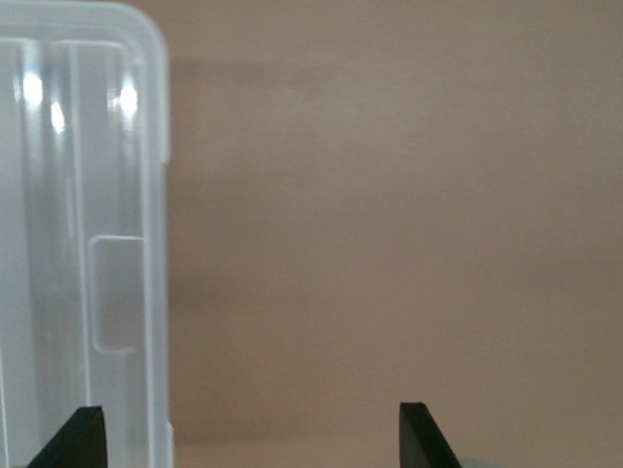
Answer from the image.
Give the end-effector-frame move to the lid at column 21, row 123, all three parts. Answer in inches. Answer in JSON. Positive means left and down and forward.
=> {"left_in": 7, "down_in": -5, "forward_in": 9}
